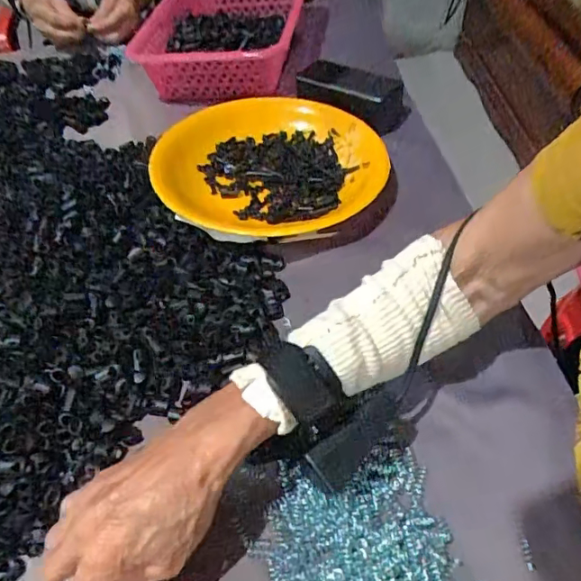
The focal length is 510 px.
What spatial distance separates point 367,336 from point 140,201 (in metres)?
0.337

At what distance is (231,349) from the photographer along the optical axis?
41.4cm

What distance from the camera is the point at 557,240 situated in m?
0.286

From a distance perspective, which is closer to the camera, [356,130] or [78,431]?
[78,431]

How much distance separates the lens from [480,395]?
37.4 cm

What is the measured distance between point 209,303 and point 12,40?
0.921 meters

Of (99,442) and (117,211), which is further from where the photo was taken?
(117,211)

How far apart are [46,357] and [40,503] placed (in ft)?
0.368

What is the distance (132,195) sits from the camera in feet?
1.816

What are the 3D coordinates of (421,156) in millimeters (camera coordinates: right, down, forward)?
(145, -149, 572)

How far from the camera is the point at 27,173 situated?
58.1 centimetres

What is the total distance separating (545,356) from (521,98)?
1330mm

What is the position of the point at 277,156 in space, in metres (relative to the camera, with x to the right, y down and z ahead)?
(-0.014, -0.154, 0.596)

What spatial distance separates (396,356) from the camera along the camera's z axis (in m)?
0.329

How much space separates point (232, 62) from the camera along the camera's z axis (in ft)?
2.155

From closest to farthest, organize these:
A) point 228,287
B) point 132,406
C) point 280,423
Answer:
point 280,423 → point 132,406 → point 228,287

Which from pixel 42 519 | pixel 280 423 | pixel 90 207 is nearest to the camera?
pixel 280 423

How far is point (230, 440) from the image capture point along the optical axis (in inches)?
11.47

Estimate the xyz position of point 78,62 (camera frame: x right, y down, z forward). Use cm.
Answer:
(-32.0, -34.4, 79.1)

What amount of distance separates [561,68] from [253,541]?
5.004 feet

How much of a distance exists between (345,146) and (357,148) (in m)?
0.019

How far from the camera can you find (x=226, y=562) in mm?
328

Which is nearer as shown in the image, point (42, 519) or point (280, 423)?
point (280, 423)
